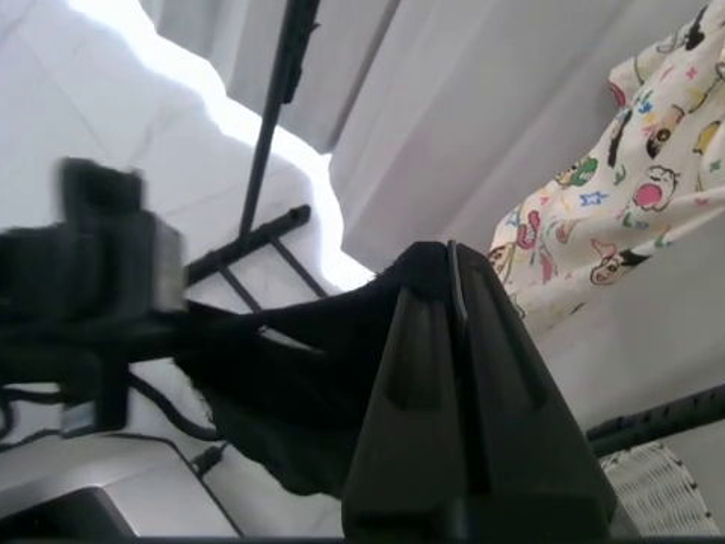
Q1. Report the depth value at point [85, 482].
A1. 621 millimetres

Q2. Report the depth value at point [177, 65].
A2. 1271 millimetres

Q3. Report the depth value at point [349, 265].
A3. 1172 millimetres

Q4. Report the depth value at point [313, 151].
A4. 1306 millimetres

